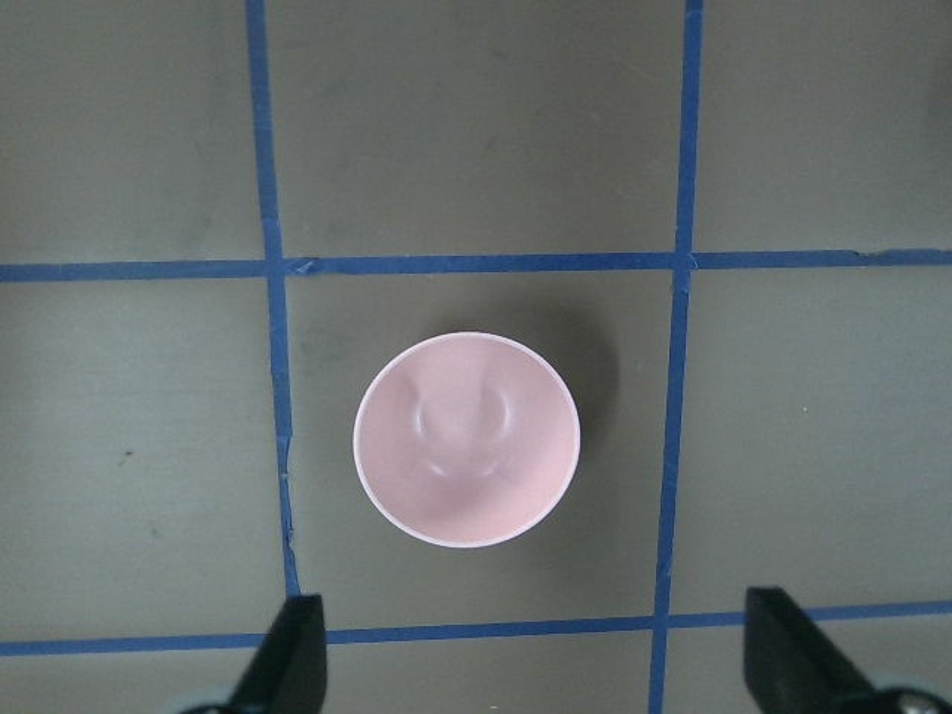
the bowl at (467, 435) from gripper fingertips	10.1 inches
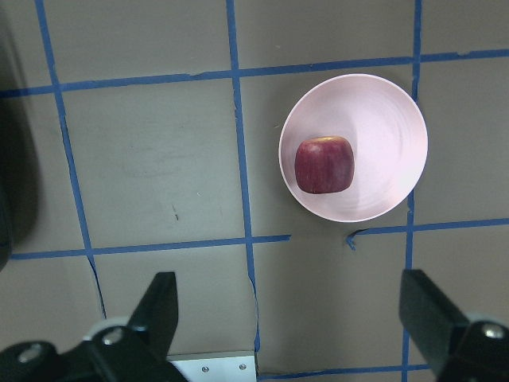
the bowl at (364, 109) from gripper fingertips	15.3 inches
